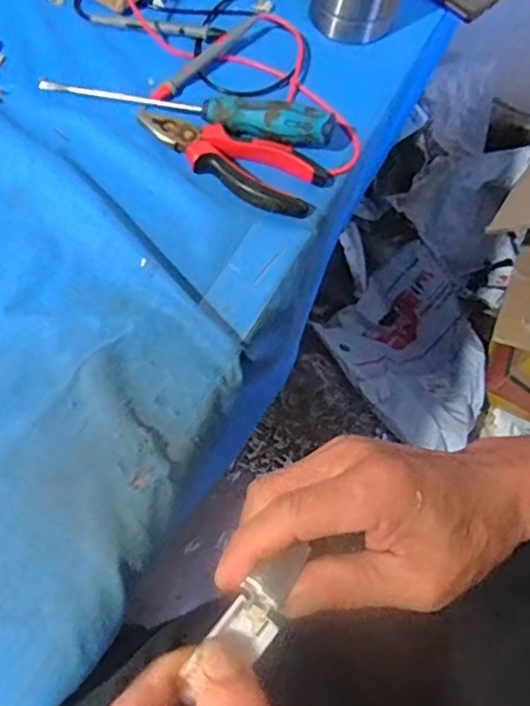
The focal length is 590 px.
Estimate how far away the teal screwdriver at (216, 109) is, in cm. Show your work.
Opposite edges: (42, 80), (333, 131)
Actual size parallel to the image plane ≈ 24.4 cm
Size in the image = √((333 − 42)² + (131 − 80)²) = 295 px
Distance from the camera = focal length × actual size / size in the image = 590 × 24.4 / 295 = 48.8 cm
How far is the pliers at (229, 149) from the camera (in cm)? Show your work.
Opposite edges: (137, 113), (313, 211)
Actual size parallel to the image plane ≈ 16.2 cm
Size in the image = √((313 − 137)² + (211 − 113)²) = 201 px
Distance from the camera = focal length × actual size / size in the image = 590 × 16.2 / 201 = 47.6 cm
